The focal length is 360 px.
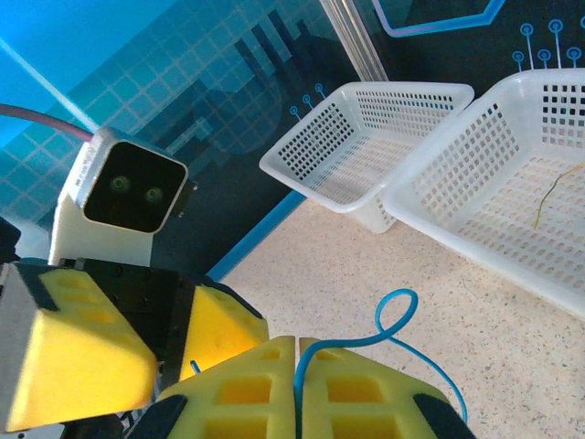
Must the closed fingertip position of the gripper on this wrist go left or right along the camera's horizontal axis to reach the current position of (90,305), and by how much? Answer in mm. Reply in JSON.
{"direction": "left", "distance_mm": 71}

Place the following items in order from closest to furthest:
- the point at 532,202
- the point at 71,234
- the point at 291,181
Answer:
the point at 71,234 < the point at 532,202 < the point at 291,181

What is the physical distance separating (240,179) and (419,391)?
0.700 metres

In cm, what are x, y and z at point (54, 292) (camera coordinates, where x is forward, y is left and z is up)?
(11.8, 8.0, -2.3)

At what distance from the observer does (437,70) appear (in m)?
0.659

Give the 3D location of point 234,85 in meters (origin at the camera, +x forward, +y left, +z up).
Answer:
(0.672, 0.112, 0.259)

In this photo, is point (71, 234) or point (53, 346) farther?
point (71, 234)

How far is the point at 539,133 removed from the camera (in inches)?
18.49

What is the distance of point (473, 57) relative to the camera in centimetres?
57.7

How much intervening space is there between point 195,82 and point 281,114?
18.2 cm

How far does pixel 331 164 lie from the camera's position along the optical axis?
0.762m

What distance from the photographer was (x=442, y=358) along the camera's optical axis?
0.381 metres

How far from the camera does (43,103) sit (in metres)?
0.551

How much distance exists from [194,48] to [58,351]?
2.073ft

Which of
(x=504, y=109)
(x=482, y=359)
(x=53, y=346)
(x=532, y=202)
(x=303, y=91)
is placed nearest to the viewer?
(x=53, y=346)

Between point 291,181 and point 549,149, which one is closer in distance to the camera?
point 549,149

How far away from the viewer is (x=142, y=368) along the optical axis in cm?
10.3

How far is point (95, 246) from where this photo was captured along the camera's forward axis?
0.575 feet

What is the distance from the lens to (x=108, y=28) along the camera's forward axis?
21.91 inches

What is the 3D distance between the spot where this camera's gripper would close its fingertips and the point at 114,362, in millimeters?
54

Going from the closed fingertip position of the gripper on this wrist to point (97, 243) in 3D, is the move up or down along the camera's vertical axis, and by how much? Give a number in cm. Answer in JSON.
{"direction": "up", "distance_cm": 2.4}

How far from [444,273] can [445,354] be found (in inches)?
4.15

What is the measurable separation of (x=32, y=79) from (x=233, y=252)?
1.483ft

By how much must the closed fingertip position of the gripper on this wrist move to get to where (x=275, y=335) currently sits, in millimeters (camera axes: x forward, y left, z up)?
(443, 29, -133)

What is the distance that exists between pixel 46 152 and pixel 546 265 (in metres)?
0.717

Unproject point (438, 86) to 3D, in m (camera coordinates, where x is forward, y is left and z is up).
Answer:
(0.540, -0.219, 0.208)

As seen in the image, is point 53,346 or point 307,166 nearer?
point 53,346
